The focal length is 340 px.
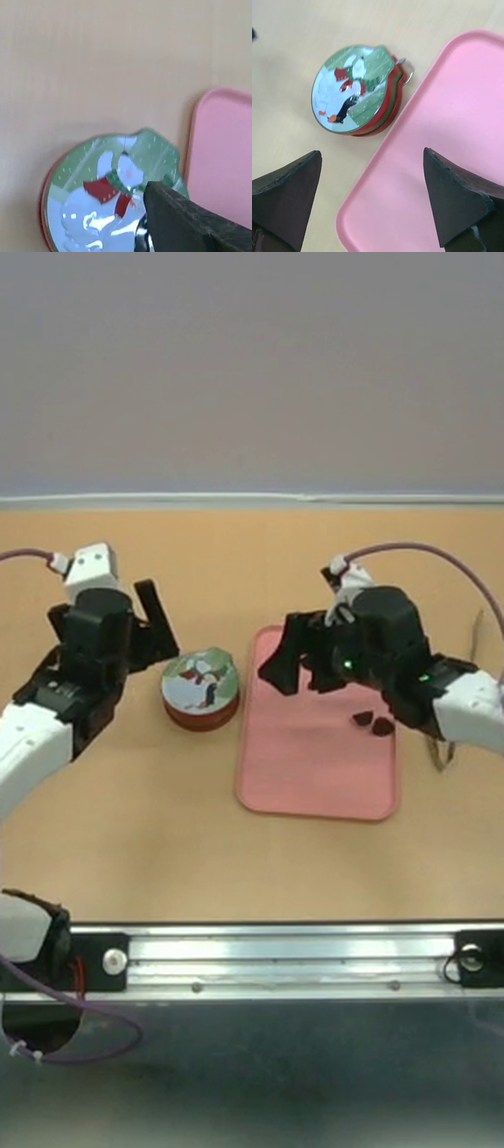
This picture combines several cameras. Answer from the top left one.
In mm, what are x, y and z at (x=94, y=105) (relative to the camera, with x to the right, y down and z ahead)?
(-29, -18, 305)

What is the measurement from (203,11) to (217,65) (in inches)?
2.26

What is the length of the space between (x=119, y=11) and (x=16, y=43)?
0.105 meters

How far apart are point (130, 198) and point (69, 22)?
168 millimetres

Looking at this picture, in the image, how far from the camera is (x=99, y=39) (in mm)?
321

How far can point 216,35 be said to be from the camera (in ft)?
1.221

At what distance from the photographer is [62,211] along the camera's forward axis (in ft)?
0.756

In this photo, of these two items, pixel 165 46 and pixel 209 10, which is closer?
pixel 165 46

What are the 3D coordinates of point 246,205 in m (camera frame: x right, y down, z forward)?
(0.112, 0.076, 0.337)

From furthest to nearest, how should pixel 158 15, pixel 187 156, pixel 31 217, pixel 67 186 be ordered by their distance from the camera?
pixel 158 15 → pixel 187 156 → pixel 31 217 → pixel 67 186

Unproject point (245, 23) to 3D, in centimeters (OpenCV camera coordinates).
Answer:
(12.3, -10.6, 39.0)

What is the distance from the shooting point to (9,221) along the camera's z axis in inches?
10.09

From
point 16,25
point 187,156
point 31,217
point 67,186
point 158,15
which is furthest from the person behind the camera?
point 158,15

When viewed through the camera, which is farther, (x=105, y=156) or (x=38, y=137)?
(x=38, y=137)

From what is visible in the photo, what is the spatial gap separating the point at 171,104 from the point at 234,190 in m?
0.101

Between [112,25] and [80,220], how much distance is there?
0.614 ft

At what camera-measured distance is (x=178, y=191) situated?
0.903 feet

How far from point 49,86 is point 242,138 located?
0.195 m

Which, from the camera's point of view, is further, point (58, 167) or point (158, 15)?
point (158, 15)

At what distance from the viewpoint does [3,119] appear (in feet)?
0.892

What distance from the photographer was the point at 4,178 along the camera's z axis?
10.32 inches

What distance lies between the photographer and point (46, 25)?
0.997ft

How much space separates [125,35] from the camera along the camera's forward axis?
0.332m
